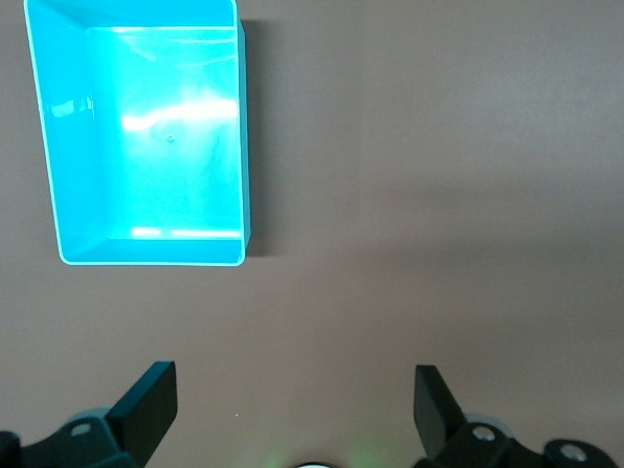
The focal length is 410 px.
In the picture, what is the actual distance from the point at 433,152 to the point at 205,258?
1.175 feet

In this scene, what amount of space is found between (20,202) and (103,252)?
177mm

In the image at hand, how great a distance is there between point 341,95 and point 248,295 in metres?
0.331

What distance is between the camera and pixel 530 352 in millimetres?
651

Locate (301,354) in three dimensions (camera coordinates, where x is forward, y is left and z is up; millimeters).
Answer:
(660, 18, -196)

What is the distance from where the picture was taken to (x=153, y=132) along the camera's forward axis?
58.9 cm

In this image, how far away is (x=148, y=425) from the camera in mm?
130

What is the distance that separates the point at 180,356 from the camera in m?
0.665

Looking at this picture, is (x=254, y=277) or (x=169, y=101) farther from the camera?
(x=254, y=277)

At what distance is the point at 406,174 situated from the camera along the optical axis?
593 millimetres

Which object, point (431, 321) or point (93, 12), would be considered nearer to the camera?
point (93, 12)

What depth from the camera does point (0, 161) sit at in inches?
23.73

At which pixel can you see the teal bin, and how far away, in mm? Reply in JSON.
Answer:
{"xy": [140, 126], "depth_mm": 587}

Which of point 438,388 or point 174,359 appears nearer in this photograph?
point 438,388

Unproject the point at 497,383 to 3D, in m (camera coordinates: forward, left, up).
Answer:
(0.664, -0.310, -0.250)

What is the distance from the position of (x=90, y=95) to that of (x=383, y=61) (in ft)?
1.370

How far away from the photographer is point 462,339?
2.126 feet

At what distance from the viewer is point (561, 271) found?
0.620 meters
